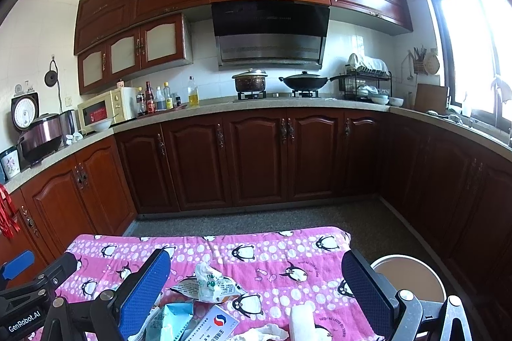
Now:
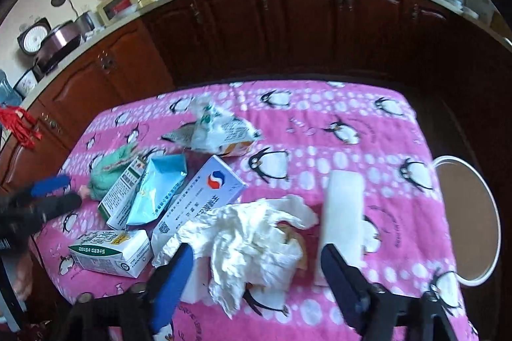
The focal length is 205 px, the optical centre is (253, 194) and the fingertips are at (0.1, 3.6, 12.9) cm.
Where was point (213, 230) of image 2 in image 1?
out of view
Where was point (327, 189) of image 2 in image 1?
[290, 316]
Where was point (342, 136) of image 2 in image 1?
[294, 277]
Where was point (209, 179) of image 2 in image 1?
[214, 320]
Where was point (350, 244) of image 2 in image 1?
out of view
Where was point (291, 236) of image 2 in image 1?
out of view
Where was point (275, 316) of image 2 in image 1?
out of view
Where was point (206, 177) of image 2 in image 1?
[212, 319]
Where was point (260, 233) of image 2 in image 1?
out of view
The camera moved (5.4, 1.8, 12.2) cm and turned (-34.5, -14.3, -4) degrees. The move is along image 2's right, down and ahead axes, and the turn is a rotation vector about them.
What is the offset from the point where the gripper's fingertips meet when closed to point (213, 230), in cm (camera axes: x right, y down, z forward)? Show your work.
In image 1: out of view, so can't triangulate
Depth by eye ≈ 15.3 cm
Right of the camera ≈ -3.1 cm
Down from the camera ≈ 2.8 cm
From the fingertips = (right, down, depth) - fingertips = (-3.1, 2.8, 15.3) - (0.1, 3.6, 12.9) = (-3.2, -0.8, 2.4) cm
Would closing now pinch that exact spot? no
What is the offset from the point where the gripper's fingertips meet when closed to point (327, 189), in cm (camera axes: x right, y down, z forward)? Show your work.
In image 1: (290, 316)
Lens distortion: too large to triangulate
Depth by eye ≈ 15.4 cm
Right of the camera ≈ 5.9 cm
Down from the camera ≈ -0.4 cm
From the fingertips = (right, down, depth) - fingertips = (5.9, -0.4, 15.4) - (0.1, 3.6, 12.9) = (5.8, -4.0, 2.5) cm
Would closing now pinch that exact spot? no
